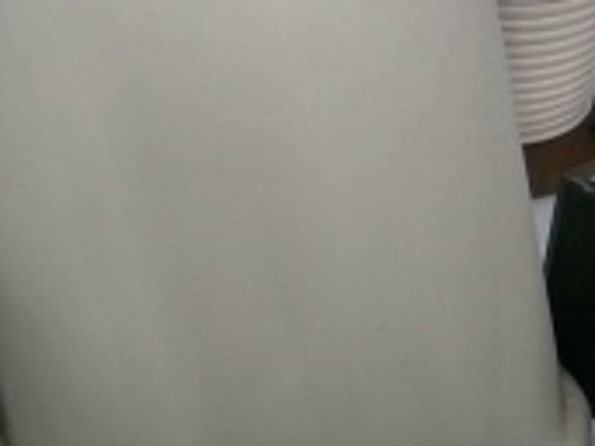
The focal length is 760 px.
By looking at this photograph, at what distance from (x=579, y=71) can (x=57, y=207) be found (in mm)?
264

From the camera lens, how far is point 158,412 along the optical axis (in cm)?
6.8

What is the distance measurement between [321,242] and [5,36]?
3.4cm

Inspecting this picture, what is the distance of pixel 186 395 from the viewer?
6.8cm

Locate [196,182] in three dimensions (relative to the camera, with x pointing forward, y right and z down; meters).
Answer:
(0.066, -0.009, -0.003)

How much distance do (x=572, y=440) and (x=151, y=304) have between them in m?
0.048

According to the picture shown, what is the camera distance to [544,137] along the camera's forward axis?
30.9 cm

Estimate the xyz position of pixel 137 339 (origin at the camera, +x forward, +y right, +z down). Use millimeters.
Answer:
(68, -15, 11)

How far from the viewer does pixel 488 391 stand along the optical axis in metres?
0.073

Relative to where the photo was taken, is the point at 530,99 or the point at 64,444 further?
the point at 530,99

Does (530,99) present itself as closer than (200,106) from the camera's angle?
No

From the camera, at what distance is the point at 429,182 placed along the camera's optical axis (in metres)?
0.070

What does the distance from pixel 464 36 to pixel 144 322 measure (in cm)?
3.9

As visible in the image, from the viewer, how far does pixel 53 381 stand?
7.1 cm

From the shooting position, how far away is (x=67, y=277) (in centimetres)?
6.9

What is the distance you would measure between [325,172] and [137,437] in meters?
0.030

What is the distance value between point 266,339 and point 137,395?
0.013 metres

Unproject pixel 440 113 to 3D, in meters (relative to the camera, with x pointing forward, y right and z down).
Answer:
(0.071, 0.012, -0.010)

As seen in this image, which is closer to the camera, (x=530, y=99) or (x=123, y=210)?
(x=123, y=210)

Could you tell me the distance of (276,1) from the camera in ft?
0.214

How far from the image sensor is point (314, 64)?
0.066 m
